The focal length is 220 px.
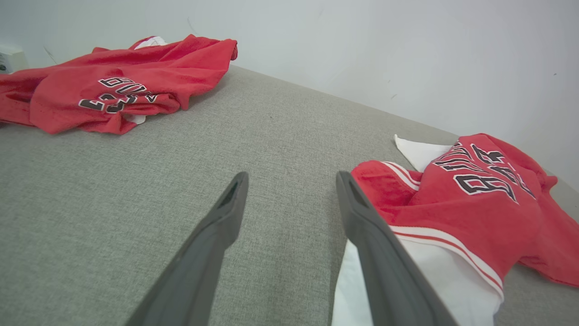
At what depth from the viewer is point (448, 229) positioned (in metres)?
0.17

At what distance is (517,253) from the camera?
0.17 meters

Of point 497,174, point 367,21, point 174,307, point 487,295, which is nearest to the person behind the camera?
point 174,307

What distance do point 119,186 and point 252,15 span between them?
50.5cm

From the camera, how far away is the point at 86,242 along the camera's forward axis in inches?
5.27

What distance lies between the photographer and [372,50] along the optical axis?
521 millimetres

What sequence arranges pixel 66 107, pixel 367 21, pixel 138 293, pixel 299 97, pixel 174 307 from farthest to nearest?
pixel 367 21 → pixel 299 97 → pixel 66 107 → pixel 138 293 → pixel 174 307

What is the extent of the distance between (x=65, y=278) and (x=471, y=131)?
842 mm

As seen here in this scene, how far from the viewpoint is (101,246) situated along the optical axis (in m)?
0.14

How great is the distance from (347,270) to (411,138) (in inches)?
10.86

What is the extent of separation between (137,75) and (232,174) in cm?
14.1

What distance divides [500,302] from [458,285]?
32 millimetres

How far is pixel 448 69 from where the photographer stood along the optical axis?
530mm

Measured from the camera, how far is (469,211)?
181 mm

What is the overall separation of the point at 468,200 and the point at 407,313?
184mm

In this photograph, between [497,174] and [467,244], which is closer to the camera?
[467,244]

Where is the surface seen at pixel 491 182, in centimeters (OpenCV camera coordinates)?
(20.1, 0.9, 20.9)

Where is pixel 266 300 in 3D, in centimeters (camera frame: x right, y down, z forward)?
(-1.4, 8.2, 13.9)

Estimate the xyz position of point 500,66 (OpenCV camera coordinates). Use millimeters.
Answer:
(527, -263, 512)

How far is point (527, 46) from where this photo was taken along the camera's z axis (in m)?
0.48

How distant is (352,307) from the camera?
14.1 cm

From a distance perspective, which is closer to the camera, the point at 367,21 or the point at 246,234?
the point at 246,234

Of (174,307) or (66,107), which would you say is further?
(66,107)
